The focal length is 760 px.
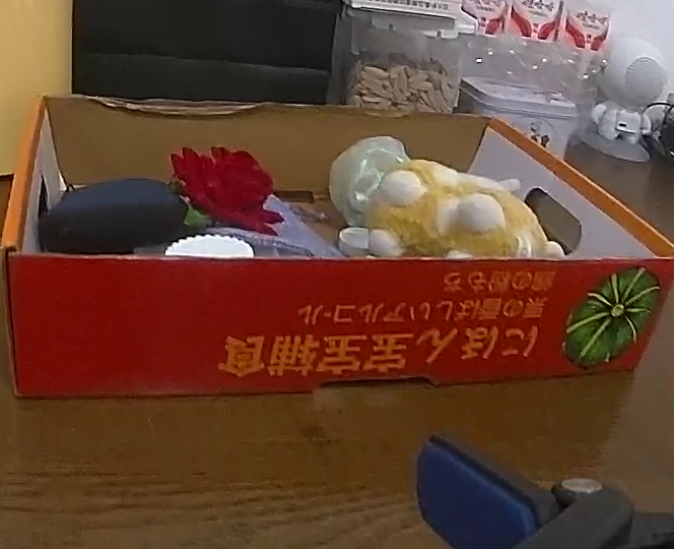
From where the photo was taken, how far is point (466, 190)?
1.255ft

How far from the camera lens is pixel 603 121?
2.697 feet

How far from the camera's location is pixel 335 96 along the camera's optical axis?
27.40 inches

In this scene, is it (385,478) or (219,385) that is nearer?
(385,478)

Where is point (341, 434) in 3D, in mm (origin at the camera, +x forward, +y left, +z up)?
(319, -3, -68)

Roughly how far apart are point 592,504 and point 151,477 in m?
0.214

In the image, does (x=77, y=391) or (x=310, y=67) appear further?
(x=310, y=67)

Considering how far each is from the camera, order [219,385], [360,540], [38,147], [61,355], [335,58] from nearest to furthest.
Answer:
[360,540] → [61,355] → [219,385] → [38,147] → [335,58]

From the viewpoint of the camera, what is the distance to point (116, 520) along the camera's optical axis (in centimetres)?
25.4

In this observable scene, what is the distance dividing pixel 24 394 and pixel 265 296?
11.1 centimetres

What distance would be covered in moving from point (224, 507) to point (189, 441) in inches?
1.55

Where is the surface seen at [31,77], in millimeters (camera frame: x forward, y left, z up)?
(486, 209, 138)

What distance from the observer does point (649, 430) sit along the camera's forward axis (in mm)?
356

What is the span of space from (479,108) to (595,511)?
2.086 ft

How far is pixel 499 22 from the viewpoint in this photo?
2.411 ft

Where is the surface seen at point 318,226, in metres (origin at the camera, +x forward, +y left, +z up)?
(0.501, 0.012, 0.032)

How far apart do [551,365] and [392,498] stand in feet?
0.429

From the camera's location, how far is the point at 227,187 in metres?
0.357

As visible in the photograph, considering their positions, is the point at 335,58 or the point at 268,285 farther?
the point at 335,58

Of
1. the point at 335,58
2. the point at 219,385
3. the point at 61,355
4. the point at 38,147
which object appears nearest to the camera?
the point at 61,355

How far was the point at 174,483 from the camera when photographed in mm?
276

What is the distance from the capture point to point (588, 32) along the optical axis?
0.751 metres

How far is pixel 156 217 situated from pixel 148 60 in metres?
0.335
